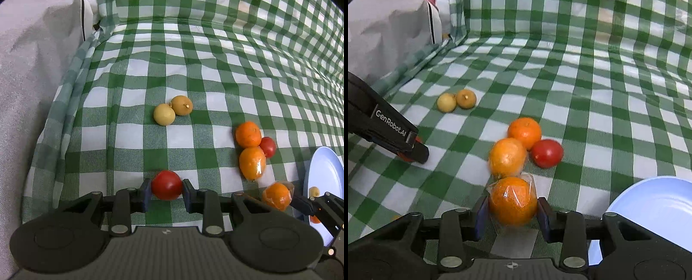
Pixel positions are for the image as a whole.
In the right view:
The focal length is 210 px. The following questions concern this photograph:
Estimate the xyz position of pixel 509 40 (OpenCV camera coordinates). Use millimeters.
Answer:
(-23, -231, 448)

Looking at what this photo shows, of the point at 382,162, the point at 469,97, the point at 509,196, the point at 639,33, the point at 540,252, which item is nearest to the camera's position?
the point at 509,196

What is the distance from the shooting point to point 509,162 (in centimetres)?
18.7

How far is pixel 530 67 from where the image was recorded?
1.154 ft

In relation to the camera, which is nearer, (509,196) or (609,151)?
(509,196)

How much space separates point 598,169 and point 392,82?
0.337 meters

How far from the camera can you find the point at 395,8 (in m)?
0.275

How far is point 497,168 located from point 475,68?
0.222 metres

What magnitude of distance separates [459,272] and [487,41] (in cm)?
48.5

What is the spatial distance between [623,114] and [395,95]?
0.345 m

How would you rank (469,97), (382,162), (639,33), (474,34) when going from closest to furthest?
1. (382,162)
2. (469,97)
3. (639,33)
4. (474,34)

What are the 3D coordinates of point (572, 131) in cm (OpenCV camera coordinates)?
(6.4, -1.1, 25.1)

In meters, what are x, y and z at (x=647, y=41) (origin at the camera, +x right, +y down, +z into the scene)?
(0.289, -0.225, 0.371)

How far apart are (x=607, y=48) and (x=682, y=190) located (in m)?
0.359

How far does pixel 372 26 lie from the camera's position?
245mm

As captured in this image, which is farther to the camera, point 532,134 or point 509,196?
point 532,134

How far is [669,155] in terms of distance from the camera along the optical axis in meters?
0.218

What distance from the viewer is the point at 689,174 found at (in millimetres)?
197

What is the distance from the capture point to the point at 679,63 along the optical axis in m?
0.365

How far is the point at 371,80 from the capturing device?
10.44 inches

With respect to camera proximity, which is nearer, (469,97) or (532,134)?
(532,134)

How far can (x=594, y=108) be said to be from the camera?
27.6 cm
